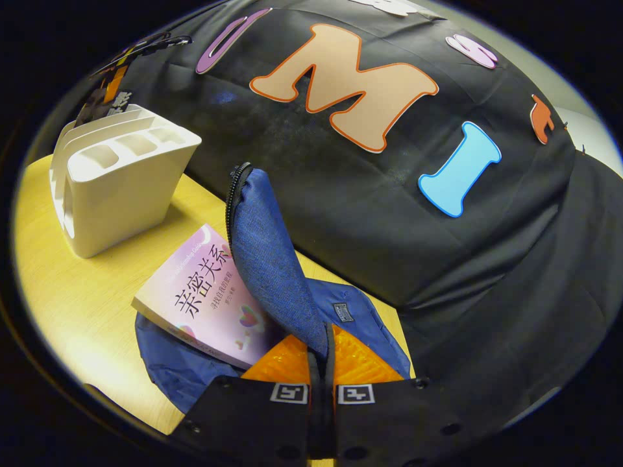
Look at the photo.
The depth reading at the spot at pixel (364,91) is 35.3 centimetres.
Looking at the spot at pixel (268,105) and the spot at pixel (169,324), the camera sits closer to the spot at pixel (169,324).
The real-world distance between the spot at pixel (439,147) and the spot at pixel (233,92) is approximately 54.9 centimetres.
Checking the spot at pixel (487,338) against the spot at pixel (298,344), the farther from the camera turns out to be the spot at pixel (487,338).
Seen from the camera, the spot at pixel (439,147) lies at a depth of 40.4 centimetres.
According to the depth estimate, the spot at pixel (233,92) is 38.6 centimetres from the camera.
